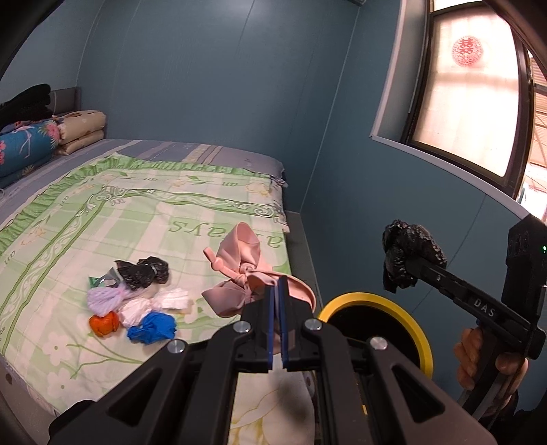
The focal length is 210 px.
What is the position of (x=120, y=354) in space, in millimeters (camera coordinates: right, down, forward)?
(-257, 203, 236)

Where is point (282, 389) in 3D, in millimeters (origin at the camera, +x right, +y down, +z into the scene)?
(15, 259, 278)

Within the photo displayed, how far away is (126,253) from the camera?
439 mm

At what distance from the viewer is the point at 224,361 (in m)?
0.061

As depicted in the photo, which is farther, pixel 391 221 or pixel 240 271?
pixel 391 221

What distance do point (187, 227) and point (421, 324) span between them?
72.5 centimetres

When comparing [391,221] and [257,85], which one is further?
[257,85]

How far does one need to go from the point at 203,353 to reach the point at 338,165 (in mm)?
1334

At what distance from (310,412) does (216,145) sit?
1777 millimetres

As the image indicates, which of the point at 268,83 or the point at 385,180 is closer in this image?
the point at 385,180

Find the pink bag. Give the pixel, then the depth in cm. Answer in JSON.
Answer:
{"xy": [246, 274], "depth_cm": 14.0}

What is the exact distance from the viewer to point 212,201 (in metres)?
0.743

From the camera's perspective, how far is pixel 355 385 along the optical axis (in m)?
0.048

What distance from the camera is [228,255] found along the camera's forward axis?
15.3 cm

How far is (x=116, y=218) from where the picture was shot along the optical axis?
53.2 cm

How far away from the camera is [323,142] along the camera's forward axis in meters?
1.622

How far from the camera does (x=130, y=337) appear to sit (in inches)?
10.48

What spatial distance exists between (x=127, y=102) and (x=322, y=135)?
6.076 ft
